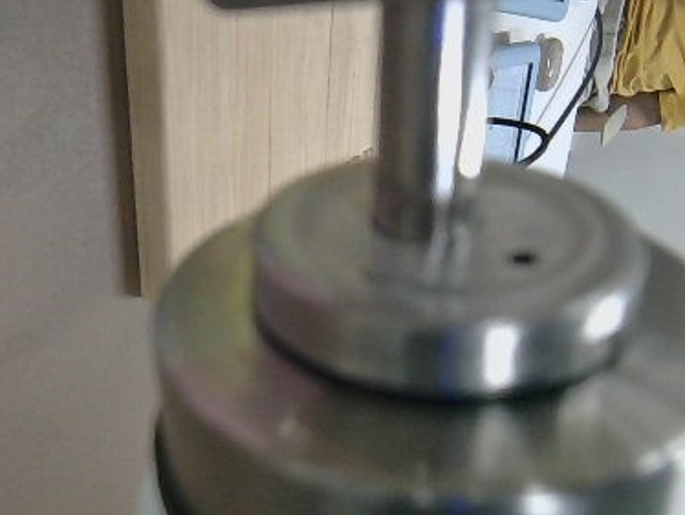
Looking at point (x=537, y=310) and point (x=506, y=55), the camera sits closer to point (x=537, y=310).
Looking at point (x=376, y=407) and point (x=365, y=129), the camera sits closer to point (x=376, y=407).
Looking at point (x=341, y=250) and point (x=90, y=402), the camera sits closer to point (x=341, y=250).
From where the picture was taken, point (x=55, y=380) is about 0.302 m away.
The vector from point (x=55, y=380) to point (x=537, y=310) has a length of 0.210 m.
